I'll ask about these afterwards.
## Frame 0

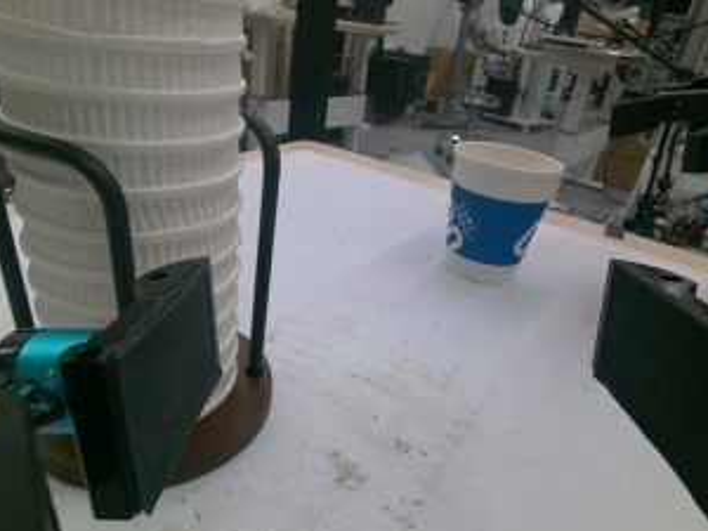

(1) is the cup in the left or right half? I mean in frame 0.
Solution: right
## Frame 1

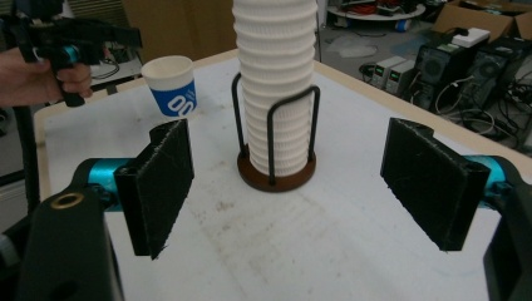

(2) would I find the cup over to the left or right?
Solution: left
